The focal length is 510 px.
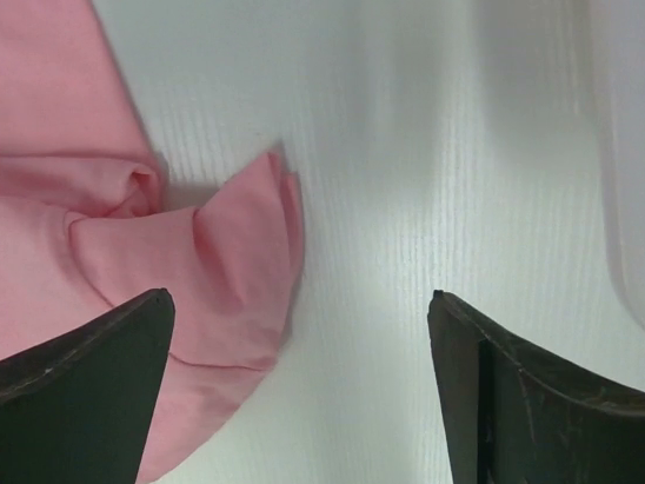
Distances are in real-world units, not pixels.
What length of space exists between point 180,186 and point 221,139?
3.1 cm

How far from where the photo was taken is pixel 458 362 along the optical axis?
11.5 cm

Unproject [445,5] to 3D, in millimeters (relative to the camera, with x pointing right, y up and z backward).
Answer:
(50, 96, -204)

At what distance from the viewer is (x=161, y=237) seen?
0.24m

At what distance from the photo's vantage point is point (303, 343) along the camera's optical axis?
0.26 metres

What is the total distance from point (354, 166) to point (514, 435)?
162 mm

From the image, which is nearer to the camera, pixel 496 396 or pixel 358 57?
pixel 496 396

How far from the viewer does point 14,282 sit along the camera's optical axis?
253 mm

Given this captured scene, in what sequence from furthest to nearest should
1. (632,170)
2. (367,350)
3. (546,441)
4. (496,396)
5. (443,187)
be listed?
(367,350) → (443,187) → (632,170) → (496,396) → (546,441)

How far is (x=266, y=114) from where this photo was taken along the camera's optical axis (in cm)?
22.4

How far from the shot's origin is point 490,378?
0.09 metres

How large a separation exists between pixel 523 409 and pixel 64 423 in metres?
0.08

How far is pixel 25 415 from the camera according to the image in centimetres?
7.6

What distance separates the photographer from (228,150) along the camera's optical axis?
0.23m

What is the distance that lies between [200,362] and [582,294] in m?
0.19

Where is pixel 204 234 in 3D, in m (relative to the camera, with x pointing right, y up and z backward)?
(-0.057, 0.003, -0.243)

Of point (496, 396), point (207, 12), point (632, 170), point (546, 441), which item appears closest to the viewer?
point (546, 441)

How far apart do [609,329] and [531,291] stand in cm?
4.5

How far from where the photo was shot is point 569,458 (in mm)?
64

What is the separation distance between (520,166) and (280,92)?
111mm

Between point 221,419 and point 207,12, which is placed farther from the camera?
point 221,419

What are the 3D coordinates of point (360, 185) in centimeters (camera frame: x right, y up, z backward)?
(1.7, 2.6, -23.3)

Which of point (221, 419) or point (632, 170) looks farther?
point (221, 419)
